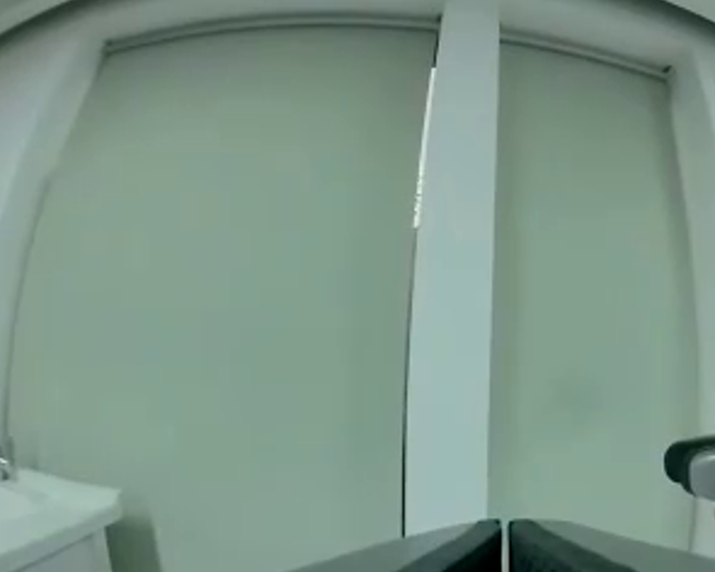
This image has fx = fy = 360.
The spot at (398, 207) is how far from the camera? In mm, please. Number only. 1141
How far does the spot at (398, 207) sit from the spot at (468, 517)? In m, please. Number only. 0.903
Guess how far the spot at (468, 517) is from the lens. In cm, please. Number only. 75.2
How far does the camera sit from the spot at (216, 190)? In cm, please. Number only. 124.6
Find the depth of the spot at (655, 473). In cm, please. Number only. 77.3
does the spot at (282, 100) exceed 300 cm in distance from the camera no
